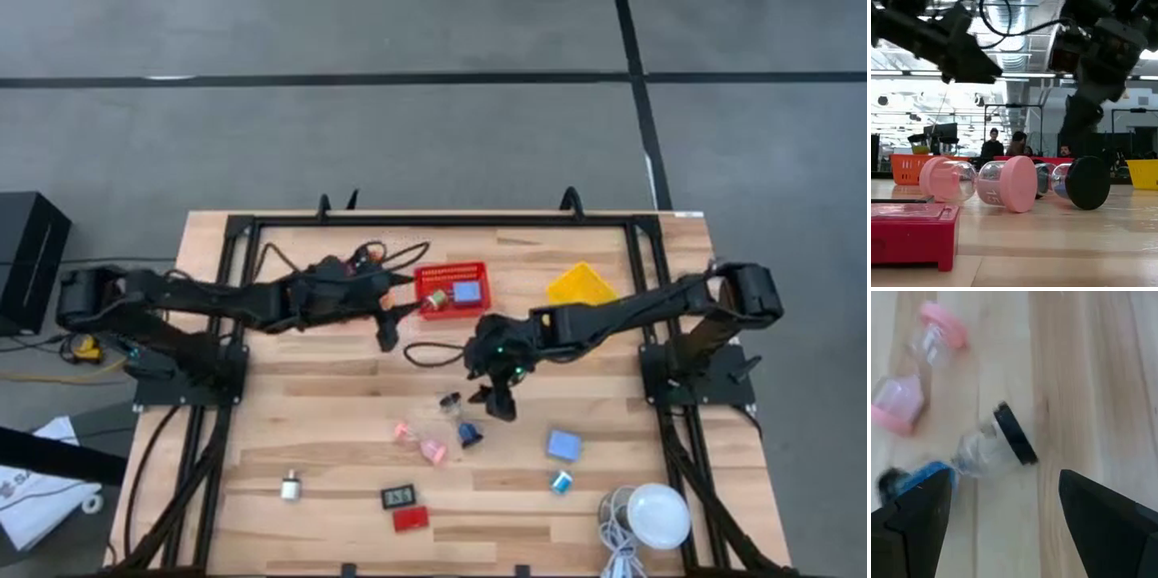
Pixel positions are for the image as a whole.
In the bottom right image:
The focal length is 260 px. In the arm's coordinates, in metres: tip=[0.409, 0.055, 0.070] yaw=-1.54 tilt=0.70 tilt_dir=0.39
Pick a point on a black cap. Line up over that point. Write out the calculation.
Black cap: at (1015, 433)
Spot straight below the gripper: (1028, 492)
Error right in the picture ≈ -0.001 m
Error up in the picture ≈ 0.030 m
Picture right, in the arm's axes = (cos(yaw), sin(yaw)) = (cos(-1.54), sin(-1.54)) = (0.031, -1.000)
Picture up, in the arm's axes = (-sin(yaw), cos(yaw)) = (1.000, 0.031)
Move = error right × picture right + error up × picture up = -0.001 × (0.031, -1.000) + 0.030 × (1.000, 0.031) = (0.030, 0.002) m
New position = tip + move = (0.409, 0.055) + (0.030, 0.002) = (0.439, 0.057) m
Distance to move = √(0.030² + 0.002²) = 0.030 m
Lined up before moving (within 0.02 m)? 0.030 ≥ 0.02, so no
